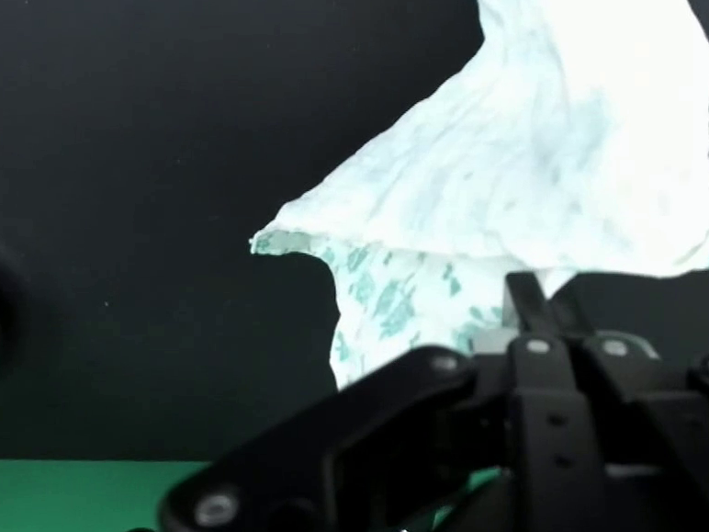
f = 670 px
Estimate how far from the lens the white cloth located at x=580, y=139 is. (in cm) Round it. 16 centimetres
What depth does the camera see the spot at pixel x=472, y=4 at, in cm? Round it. 29 centimetres
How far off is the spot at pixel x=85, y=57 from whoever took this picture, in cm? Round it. 31 centimetres
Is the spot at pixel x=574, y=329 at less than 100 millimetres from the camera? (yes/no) No
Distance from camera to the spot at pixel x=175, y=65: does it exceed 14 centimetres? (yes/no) Yes
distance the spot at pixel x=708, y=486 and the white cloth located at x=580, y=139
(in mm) 99 millimetres
